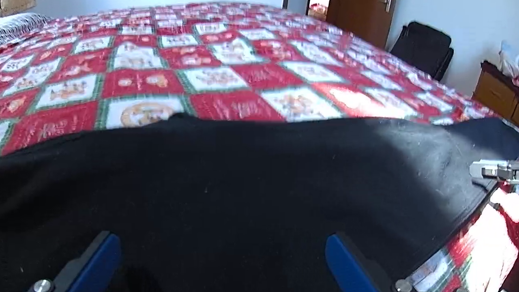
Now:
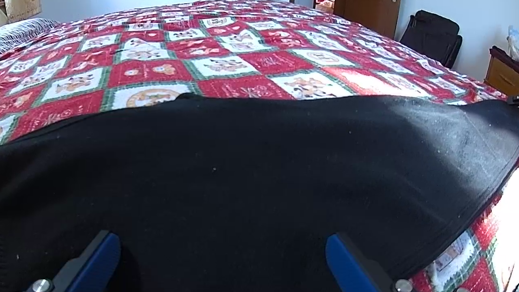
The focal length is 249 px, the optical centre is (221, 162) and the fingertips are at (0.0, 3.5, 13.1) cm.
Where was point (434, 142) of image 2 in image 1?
[415, 164]
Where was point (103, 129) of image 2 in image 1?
[101, 148]
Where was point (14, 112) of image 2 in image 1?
[8, 117]
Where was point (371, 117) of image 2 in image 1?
[357, 139]
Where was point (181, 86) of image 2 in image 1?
[174, 101]
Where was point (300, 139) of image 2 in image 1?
[288, 163]
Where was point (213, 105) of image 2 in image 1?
[208, 127]
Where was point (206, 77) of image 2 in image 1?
[198, 91]
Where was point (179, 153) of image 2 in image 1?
[175, 174]
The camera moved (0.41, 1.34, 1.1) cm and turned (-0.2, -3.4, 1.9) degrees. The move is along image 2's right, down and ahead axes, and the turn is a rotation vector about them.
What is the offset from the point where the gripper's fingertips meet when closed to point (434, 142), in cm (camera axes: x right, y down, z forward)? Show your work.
Match in image 1: (415, 164)
Lens distortion: too large to triangulate
Depth: about 16.6 cm
Right of the camera: about 19.7 cm
Down from the camera: about -1.9 cm
From the fingertips = (right, down, depth) - fingertips = (19.7, -1.9, 16.6) - (0.0, 3.5, 13.1) = (19.7, -5.4, 3.5) cm
Between the fingers? no
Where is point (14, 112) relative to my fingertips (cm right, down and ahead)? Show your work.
Match in image 1: (8, 117)
Lens distortion: too large to triangulate
Depth: about 20.8 cm
Right of the camera: about -23.9 cm
Down from the camera: about -5.8 cm
From the fingertips = (right, down, depth) - fingertips = (-23.9, -5.8, 20.8) - (0.0, 3.5, 13.1) = (-23.9, -9.3, 7.7) cm
Between the fingers? no
